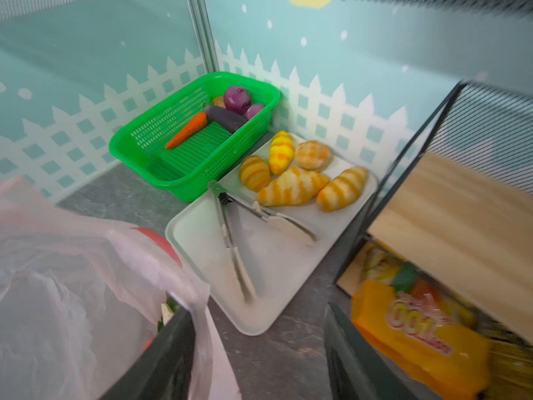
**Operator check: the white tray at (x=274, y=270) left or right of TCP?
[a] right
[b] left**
[a]

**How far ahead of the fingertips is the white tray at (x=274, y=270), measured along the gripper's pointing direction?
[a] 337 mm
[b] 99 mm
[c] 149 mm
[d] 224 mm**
[d]

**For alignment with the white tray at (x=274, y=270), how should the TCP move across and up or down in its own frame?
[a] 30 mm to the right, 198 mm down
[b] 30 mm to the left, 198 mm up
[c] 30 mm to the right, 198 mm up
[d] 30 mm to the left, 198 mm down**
[a]

